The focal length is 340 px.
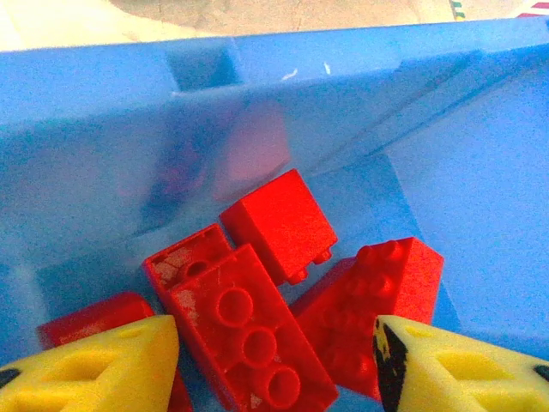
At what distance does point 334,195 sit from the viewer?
0.198 meters

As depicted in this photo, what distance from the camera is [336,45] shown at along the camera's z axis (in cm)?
7.2

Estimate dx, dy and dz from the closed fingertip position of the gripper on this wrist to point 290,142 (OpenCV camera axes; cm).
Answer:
(0.5, -5.6, 1.6)

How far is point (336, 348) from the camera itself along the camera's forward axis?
0.132m

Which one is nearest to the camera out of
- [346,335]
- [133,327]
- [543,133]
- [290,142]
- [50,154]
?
[50,154]

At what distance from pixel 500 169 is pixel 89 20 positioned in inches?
8.69

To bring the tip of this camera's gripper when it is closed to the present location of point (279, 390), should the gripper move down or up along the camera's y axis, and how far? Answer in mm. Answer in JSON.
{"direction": "down", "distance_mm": 17}

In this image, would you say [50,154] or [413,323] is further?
[413,323]

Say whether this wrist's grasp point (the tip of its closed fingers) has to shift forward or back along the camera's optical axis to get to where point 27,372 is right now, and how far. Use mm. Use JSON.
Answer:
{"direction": "back", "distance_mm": 30}

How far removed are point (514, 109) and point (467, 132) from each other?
0.024 metres

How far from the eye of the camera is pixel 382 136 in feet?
0.555

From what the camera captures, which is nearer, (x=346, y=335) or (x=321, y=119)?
(x=321, y=119)

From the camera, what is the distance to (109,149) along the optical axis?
62 mm

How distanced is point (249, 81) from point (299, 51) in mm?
14

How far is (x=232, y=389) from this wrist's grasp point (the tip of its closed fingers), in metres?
0.020

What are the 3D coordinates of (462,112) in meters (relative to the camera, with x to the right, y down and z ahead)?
(0.103, -0.051, 0.179)

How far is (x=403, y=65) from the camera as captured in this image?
8.4cm

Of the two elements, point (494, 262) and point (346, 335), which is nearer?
point (346, 335)

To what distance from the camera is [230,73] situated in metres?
0.061

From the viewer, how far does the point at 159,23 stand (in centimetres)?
18.0

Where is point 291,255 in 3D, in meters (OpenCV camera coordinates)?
(0.008, 0.020, 0.137)

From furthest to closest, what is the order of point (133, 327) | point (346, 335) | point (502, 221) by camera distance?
point (502, 221)
point (346, 335)
point (133, 327)

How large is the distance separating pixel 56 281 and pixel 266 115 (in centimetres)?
10.9

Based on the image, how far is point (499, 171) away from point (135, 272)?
185mm

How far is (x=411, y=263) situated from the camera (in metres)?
0.132

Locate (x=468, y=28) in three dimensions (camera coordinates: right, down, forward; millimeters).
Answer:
(58, -52, 97)
